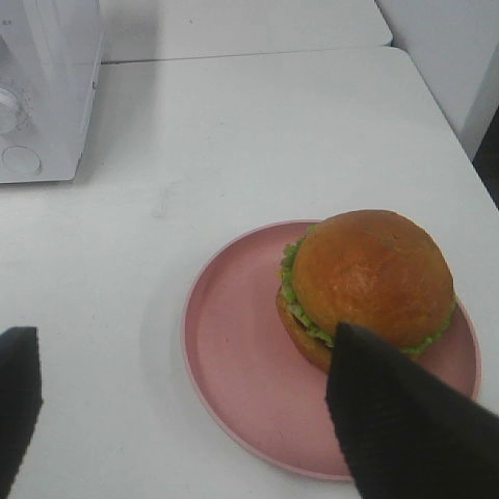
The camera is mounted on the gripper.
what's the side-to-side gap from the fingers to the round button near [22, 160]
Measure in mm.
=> Left by 147 mm.
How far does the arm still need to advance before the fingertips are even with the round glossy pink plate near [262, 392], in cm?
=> 21.0 cm.
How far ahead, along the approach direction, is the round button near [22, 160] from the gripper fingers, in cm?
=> 39.6 cm.
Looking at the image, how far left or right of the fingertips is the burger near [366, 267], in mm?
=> Right by 118 mm.
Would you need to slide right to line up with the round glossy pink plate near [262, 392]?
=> Yes.
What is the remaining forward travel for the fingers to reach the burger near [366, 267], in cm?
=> 19.0 cm.
